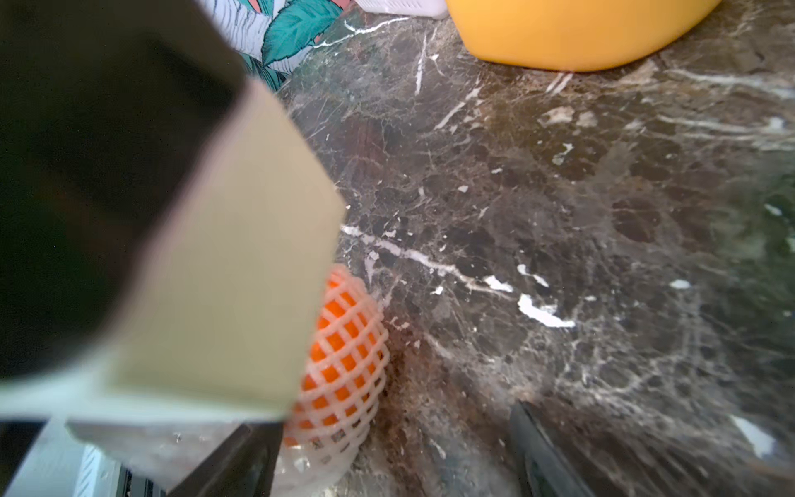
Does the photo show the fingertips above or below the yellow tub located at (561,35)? Below.
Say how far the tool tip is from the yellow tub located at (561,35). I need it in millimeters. About 175 millimetres.
